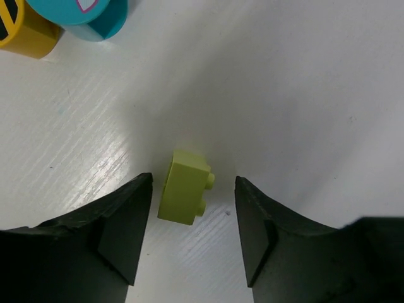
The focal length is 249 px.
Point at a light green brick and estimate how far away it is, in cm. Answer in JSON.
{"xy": [185, 196], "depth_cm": 12.6}
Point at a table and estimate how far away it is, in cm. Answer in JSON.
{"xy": [303, 95], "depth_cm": 15.1}
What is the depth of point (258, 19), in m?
0.140
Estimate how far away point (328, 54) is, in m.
0.147
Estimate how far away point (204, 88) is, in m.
0.145
